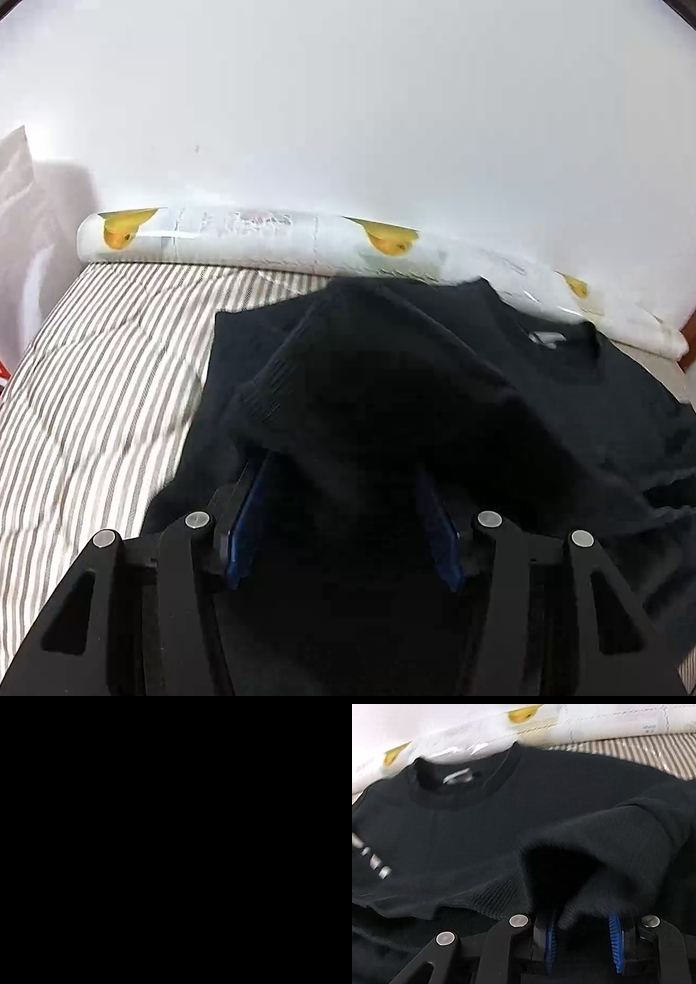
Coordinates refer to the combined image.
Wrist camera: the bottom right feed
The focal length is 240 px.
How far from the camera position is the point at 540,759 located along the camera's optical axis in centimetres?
28.0

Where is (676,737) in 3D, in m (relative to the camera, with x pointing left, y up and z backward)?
(-0.192, 0.137, -0.253)

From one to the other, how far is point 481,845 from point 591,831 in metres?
0.150

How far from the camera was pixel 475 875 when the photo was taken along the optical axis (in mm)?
210

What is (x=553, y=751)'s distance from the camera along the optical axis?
28.1 centimetres

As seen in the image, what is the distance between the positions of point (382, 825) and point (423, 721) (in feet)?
0.614

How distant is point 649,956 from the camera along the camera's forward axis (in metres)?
0.068

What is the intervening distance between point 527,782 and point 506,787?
0.024 m

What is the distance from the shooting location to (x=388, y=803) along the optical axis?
0.326m

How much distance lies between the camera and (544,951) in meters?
0.077

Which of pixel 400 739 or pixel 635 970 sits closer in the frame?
pixel 635 970

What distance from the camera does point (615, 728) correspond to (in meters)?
0.269

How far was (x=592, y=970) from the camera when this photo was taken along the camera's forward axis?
0.134 metres

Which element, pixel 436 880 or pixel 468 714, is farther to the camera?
pixel 468 714

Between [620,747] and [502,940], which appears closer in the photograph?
[502,940]

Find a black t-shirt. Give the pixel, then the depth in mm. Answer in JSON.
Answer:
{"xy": [454, 829], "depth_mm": 260}

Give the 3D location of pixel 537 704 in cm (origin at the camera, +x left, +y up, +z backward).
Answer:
(-1.0, 19.7, -31.5)

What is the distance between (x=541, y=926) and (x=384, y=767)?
1.370ft
